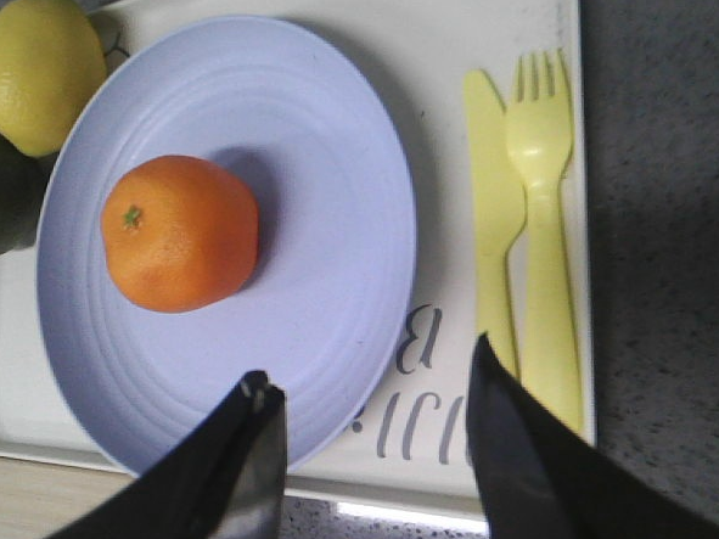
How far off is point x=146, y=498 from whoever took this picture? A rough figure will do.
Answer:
approx. 74mm
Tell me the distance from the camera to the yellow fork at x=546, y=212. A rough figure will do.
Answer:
approx. 240mm
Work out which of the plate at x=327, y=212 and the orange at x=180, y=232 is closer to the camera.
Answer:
the orange
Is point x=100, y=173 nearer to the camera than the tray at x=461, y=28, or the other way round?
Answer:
the tray at x=461, y=28
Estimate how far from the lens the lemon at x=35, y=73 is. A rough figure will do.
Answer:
approx. 307mm
